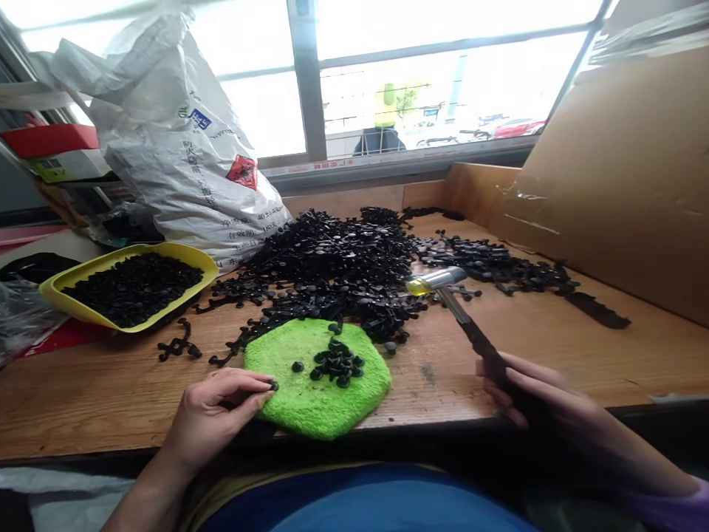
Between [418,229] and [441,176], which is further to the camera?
[441,176]

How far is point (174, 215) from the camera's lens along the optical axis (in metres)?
0.434

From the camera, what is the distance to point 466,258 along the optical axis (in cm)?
57.2

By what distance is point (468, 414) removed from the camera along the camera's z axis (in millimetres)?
292

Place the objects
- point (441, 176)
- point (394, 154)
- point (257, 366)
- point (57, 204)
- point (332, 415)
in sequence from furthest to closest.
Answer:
point (441, 176) > point (394, 154) > point (57, 204) > point (257, 366) > point (332, 415)

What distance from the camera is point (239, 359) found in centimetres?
32.8

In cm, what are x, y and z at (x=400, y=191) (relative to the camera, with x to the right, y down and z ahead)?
(15.9, -36.3, 92.6)

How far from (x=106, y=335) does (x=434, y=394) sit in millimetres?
569

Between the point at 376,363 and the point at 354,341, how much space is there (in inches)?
1.81

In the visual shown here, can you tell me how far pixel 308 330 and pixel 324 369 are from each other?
8.3cm

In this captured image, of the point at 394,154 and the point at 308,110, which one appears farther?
the point at 394,154

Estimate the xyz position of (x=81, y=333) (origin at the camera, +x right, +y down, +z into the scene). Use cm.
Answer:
(-53.8, 18.2, 34.7)

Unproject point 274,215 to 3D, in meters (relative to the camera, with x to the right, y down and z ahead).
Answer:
(-0.208, -0.177, 0.576)

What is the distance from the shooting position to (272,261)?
522mm

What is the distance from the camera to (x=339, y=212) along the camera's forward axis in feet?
3.073

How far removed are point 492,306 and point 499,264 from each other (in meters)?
0.148

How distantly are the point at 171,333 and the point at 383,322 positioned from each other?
380mm

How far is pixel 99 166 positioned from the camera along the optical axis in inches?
16.09

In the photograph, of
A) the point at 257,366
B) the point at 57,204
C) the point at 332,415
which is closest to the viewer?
the point at 332,415

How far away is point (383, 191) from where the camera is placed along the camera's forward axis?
90.2cm

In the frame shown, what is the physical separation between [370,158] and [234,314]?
77.1 cm

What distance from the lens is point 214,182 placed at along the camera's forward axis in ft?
1.446

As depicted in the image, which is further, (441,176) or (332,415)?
(441,176)
